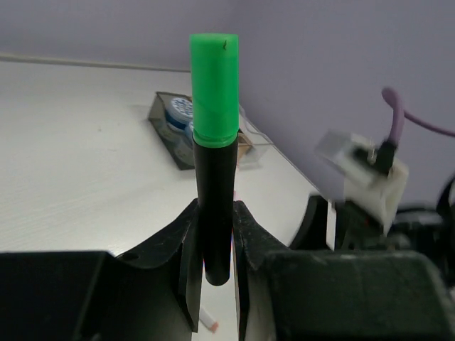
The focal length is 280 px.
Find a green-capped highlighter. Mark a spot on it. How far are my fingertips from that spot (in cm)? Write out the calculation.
Where the fingertips would meet: pixel (218, 204), depth ~ 14.9 cm
Green-capped highlighter: pixel (214, 50), depth ~ 8.0 cm
Ahead = object depth - fingertip depth = 8.0 - 14.9 = -6.9 cm
Right of the fingertips ~ 0.1 cm
Down from the fingertips ~ -5.2 cm
Straight-line distance = sqrt(ahead**2 + right**2 + down**2) = sqrt((-6.9)**2 + 0.1**2 + (-5.2)**2) = 8.6 cm
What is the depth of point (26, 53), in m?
0.531
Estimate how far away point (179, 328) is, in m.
0.070
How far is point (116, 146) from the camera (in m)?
0.476
